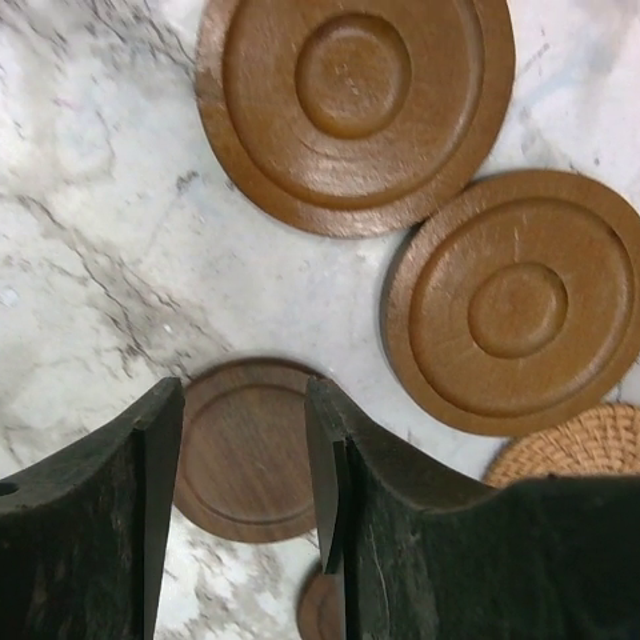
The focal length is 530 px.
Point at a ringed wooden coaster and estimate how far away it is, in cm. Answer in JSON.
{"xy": [352, 114], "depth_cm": 18.5}
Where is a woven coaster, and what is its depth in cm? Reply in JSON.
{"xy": [614, 439], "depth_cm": 23.0}
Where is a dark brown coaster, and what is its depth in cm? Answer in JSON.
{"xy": [243, 476], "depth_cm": 22.9}
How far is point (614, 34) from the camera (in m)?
0.19
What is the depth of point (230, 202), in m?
0.20
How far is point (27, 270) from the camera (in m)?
0.20
